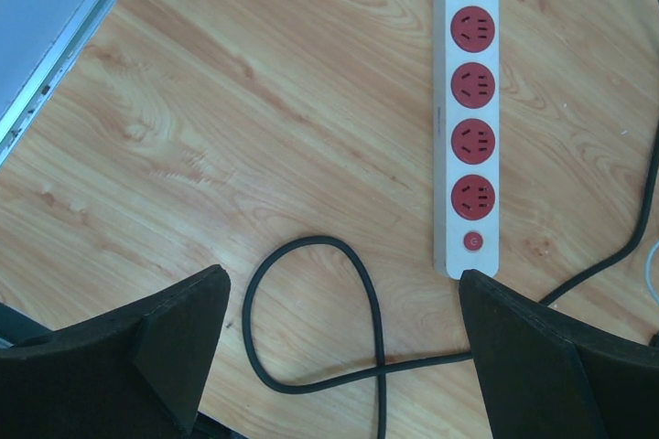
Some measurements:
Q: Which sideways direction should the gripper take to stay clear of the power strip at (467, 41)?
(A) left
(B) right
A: A
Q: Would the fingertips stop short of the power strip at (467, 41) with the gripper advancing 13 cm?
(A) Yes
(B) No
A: A
